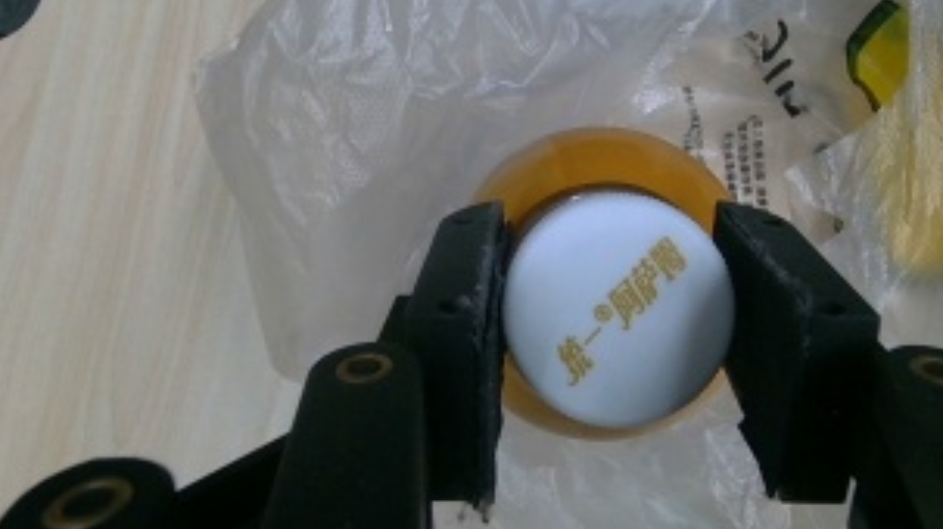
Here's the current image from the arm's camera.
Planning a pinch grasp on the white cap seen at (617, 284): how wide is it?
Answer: 1.0 in
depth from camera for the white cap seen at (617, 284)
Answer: 2.7 in
